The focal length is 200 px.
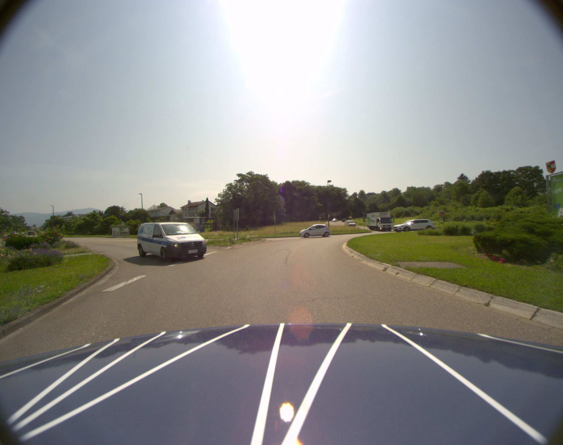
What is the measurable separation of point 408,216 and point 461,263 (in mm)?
84318

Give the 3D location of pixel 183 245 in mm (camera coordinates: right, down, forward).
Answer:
(-4448, 942, 8905)

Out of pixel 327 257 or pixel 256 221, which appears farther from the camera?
pixel 256 221

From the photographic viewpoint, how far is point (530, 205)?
162 feet

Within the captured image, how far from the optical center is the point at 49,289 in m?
5.38

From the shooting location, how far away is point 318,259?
28.6ft

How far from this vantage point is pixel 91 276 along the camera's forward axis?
6.61 m

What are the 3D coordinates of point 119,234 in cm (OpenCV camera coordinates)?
(-3635, 224, 4407)

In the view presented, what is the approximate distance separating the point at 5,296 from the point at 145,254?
211 inches

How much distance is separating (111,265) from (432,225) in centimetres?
3013

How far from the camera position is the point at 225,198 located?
68.9 metres

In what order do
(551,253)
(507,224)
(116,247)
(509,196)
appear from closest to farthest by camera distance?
(551,253) < (507,224) < (116,247) < (509,196)

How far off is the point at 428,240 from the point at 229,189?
6602cm

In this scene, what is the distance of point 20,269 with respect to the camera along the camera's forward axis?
770 cm

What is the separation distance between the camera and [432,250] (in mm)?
8669

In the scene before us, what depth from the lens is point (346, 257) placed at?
9038 mm

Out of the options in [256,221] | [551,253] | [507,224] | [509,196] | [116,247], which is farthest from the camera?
[509,196]

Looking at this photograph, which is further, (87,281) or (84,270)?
(84,270)

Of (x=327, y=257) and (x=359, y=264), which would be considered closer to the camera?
(x=359, y=264)

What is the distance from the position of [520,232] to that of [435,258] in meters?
2.33

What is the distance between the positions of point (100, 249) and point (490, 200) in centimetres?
10875

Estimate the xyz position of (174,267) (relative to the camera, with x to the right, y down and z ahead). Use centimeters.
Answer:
(-460, 183, 844)

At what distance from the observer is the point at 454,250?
860 centimetres
